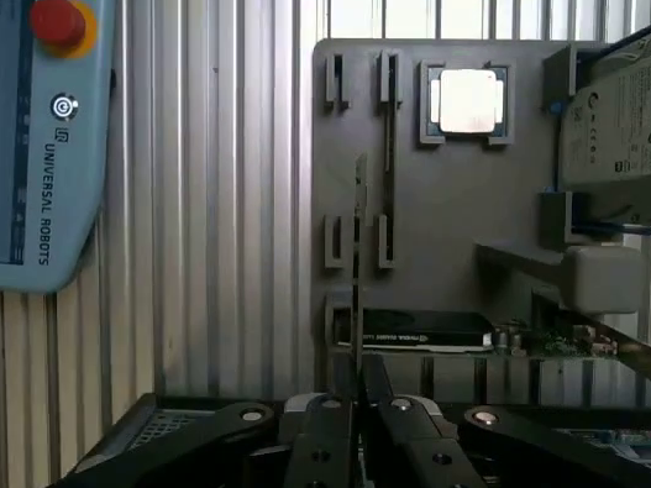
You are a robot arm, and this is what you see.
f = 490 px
- How far away from the viewer does the processor at column 467, row 100 sit? In cm, please.
- Approximately 32.8cm.
- depth of the grey tray at column 450, row 214
In cm, please.
- Approximately 34.6cm.
- how far apart the grey tray at column 450, row 214 and the processor at column 467, row 100
In cm, please.
- Approximately 7.8cm.
- Between the spot at pixel column 104, row 449 and the spot at pixel column 474, row 387, what's the distance? In cm, please.
- Approximately 25.5cm.
- how far away is the spot at pixel column 104, row 449 from the camera in this shot
In cm, please.
- Approximately 28.2cm.
- Tell me how far into the scene the spot at pixel column 450, row 373 sits, measured from the camera. In cm, please.
- Approximately 36.4cm.
